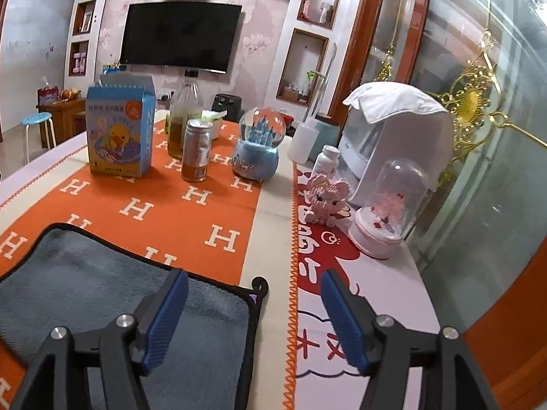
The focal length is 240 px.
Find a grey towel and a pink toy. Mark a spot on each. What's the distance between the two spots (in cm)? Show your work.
Grey towel: pixel (74, 281), depth ~ 21.5 cm
Pink toy: pixel (327, 196), depth ~ 42.5 cm
Difference across the image ~ 35.4 cm
Depth difference = 42.5 - 21.5 = 21.0 cm
Straight-line distance = sqrt(difference across the image**2 + depth difference**2) = sqrt(35.4**2 + 21.0**2) = 41.2 cm
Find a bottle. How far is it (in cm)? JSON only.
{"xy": [187, 106], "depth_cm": 48.7}
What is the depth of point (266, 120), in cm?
48.3
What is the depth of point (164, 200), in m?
0.402
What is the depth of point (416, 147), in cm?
41.1
